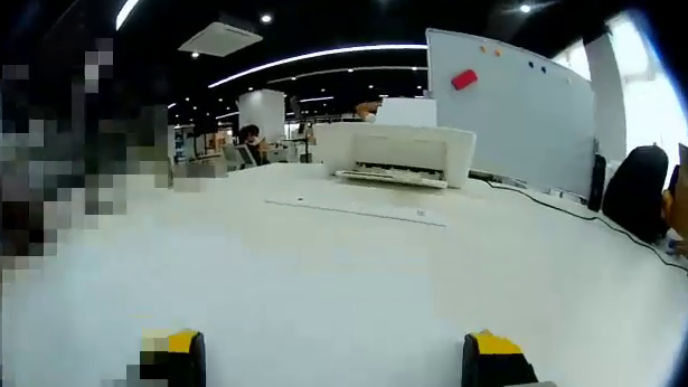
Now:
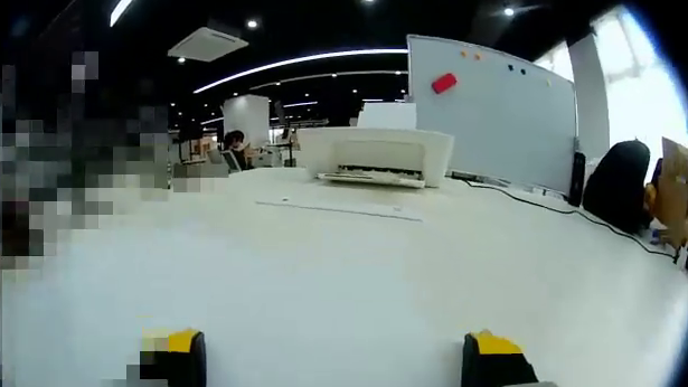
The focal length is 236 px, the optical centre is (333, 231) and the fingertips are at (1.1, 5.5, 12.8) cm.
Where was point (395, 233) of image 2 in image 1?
[411, 235]
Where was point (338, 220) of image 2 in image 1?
[356, 223]
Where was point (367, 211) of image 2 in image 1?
[384, 213]
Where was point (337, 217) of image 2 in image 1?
[355, 220]
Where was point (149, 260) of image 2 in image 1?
[151, 264]
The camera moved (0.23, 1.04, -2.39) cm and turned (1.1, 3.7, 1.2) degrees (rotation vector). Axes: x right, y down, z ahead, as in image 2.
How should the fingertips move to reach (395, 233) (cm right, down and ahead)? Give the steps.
Same point in image 1: (411, 235)
Lens distortion: small
Without the rotation = (411, 235) rotated by (-1.1, -3.7, -1.2) degrees = (395, 238)
Shift in y = 238 - 233 = 5 px, too small to triangulate
Depth ≈ 27.2 cm
Right of the camera ≈ 7.3 cm
Down from the camera ≈ 0.2 cm
From the fingertips = (right, down, depth) - fingertips = (7.3, 0.2, 27.2) - (1.1, 5.5, 12.8) = (6.2, -5.3, 14.4) cm
Between the fingers? no
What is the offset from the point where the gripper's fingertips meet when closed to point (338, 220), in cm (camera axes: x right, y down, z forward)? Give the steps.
Same point in image 1: (356, 223)
Lens distortion: small
Without the rotation = (356, 223) rotated by (-1.1, -3.7, -1.2) degrees = (341, 227)
Shift in y = 227 - 220 = 7 px, too small to triangulate
Depth ≈ 31.4 cm
Right of the camera = (x - centre x) × depth / focal length = (338 - 333) × 31.4 / 236 = 0.7 cm
Down from the camera = (y - centre y) × depth / focal length = (220 - 231) × 31.4 / 236 = -1.5 cm
From the fingertips = (right, down, depth) - fingertips = (0.7, -1.5, 31.4) - (1.1, 5.5, 12.8) = (-0.4, -7.0, 18.6) cm
Between the fingers? no
